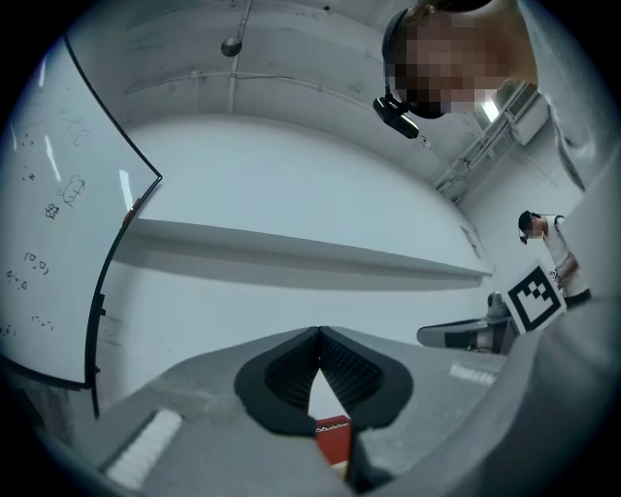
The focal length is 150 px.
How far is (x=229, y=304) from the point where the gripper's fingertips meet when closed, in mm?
526

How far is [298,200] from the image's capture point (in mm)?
655

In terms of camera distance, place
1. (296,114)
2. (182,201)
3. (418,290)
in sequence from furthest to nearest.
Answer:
(296,114) → (418,290) → (182,201)

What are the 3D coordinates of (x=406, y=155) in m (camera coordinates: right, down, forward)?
(1.234, -1.255, 1.549)

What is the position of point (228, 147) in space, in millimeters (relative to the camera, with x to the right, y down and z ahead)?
(-539, -660, 744)

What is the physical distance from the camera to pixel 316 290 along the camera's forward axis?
637 mm

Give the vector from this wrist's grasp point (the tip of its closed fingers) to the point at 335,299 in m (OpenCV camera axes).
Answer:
(0.093, 0.171, 0.531)

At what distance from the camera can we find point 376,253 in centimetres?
68.0

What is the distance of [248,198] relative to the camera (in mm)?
574

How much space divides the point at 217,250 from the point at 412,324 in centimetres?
108.7

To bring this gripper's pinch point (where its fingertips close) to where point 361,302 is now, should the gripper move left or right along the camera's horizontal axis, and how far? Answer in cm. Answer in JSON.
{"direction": "right", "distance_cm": 22.8}

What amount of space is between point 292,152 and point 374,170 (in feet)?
2.539

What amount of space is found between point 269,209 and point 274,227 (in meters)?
0.097

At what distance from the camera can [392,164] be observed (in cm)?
159.5

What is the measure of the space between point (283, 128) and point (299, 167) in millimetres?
766

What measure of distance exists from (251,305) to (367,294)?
0.546 metres

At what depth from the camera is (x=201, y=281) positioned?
1.627 feet

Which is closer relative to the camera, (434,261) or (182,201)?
(182,201)

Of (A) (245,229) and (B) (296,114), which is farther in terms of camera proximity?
(B) (296,114)

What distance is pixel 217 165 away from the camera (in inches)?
24.70

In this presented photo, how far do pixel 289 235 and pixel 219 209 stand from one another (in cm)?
29.7

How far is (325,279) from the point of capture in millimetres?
679

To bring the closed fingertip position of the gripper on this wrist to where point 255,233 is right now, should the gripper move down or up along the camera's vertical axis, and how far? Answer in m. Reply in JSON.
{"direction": "up", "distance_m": 0.114}

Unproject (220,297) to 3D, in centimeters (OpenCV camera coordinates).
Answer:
(-35.5, 18.3, 49.5)

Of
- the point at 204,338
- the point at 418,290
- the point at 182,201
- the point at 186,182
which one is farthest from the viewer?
the point at 418,290

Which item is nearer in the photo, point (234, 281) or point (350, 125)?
point (234, 281)

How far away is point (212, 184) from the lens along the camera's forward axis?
0.553 meters
